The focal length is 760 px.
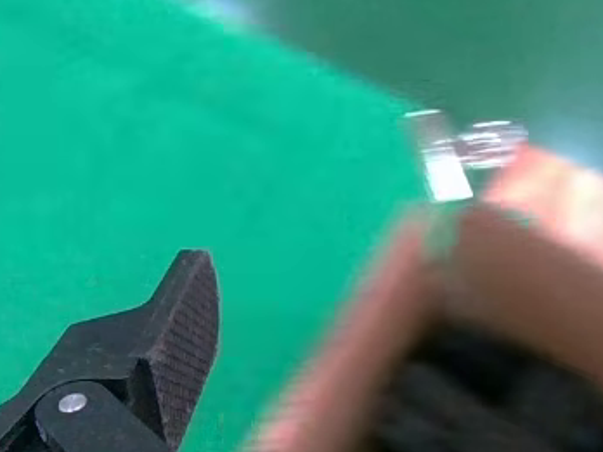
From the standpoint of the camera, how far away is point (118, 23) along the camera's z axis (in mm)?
562

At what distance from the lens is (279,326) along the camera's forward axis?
1.595 feet

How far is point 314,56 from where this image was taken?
0.53 meters

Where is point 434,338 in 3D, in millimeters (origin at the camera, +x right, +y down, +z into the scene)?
(80, 67, 445)

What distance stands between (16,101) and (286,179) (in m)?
0.20

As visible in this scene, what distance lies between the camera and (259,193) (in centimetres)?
51.0

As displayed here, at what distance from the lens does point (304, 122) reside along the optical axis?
0.52 meters

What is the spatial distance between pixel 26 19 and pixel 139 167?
5.80 inches

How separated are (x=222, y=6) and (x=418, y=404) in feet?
1.02

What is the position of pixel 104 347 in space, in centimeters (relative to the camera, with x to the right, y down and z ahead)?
(-2.9, 1.8, 11.9)

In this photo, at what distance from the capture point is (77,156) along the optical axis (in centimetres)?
54.1

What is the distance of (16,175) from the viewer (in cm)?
54.6

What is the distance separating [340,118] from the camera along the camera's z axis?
0.51 m

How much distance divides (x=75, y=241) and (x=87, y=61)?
0.13 meters

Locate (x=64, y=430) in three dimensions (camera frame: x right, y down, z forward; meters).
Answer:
(-0.029, 0.026, 0.101)

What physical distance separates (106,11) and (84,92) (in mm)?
64

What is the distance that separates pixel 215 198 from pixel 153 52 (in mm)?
119

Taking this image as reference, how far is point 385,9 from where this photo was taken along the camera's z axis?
0.53 m
